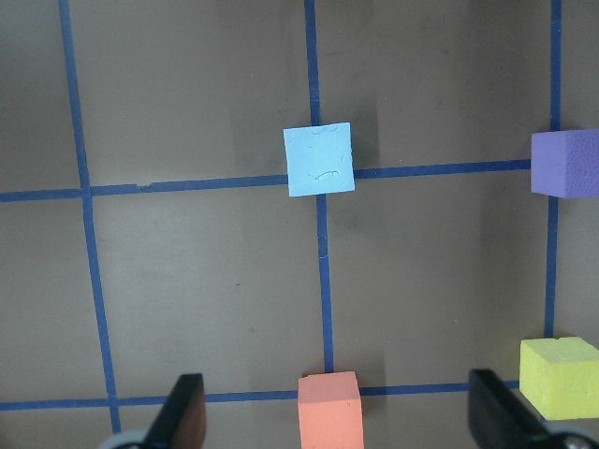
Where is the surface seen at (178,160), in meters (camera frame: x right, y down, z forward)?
(-0.126, -0.065, 0.444)

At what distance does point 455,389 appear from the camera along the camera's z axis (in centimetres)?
47.5

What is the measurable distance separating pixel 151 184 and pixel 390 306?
0.281 m

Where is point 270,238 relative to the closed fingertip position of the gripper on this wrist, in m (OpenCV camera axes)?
(-0.044, -0.043, 0.294)

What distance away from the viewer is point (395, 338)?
46.7 centimetres

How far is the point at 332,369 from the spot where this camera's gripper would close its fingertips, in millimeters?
331

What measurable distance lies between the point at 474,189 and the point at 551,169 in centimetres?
7.1

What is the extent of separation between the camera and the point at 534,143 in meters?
0.426

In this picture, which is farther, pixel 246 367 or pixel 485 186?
pixel 246 367

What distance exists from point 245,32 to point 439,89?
19.7 centimetres

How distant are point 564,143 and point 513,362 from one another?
0.780ft

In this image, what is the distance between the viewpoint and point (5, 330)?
47.8 centimetres

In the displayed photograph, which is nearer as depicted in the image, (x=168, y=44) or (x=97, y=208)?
(x=168, y=44)

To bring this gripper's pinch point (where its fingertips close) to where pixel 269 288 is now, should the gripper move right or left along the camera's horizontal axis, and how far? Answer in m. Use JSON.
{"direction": "left", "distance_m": 0.046}

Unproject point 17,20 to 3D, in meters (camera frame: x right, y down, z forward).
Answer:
(-0.281, -0.203, 0.427)

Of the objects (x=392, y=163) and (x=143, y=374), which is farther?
(x=143, y=374)

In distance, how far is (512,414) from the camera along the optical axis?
0.377 ft

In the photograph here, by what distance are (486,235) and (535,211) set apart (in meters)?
0.054

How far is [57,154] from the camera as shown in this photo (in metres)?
0.446

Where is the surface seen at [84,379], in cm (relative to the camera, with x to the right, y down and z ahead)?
(-24.2, 17.3, 48.4)

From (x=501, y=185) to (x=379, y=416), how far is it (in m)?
0.281

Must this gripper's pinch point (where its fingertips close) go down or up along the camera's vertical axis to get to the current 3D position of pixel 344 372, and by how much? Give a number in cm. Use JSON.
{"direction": "down", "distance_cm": 10.3}

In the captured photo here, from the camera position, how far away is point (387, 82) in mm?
427

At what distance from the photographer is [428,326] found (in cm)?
46.4

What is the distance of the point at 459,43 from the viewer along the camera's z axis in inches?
16.52
